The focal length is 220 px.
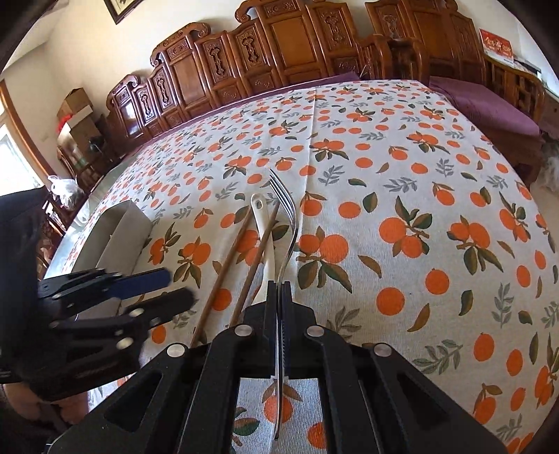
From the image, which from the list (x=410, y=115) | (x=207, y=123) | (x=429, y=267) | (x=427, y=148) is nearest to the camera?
(x=429, y=267)

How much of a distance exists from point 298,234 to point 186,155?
0.381 m

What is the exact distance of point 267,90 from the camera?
1038 mm

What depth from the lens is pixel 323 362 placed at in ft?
0.209

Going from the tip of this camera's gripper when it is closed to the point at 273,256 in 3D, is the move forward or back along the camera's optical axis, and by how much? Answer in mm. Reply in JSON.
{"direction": "forward", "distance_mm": 59}

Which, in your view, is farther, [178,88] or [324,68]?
[178,88]

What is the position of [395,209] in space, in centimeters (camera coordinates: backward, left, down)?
(-17.7, -10.8, -2.5)

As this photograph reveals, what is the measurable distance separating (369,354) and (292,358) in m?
0.029

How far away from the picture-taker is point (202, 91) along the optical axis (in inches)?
43.24

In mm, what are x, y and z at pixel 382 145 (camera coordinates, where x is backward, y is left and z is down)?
(-240, -136, -118)

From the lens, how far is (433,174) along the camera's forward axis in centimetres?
18.6

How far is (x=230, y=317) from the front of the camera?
166mm

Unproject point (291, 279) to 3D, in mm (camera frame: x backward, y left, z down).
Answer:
(-170, -10, 35)

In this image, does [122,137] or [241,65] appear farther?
[122,137]

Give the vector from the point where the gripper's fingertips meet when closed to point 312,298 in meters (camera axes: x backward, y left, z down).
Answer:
(-0.026, -0.025, 0.010)

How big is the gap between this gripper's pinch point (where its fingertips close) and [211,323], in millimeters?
79

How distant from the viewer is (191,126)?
61.5 centimetres

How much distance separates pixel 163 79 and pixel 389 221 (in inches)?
66.00

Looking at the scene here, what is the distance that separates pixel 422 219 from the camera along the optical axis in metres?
0.161

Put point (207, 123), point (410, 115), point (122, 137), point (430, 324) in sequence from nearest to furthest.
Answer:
point (430, 324), point (410, 115), point (207, 123), point (122, 137)

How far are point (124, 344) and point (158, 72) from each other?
1726 mm

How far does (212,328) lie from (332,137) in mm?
287

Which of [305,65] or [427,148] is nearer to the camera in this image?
[427,148]

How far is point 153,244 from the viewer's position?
267mm

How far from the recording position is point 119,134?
143.1cm

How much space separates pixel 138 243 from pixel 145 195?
17.2 cm

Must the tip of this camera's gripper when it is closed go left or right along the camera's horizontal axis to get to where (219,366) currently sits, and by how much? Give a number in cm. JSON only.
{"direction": "left", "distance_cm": 2.0}
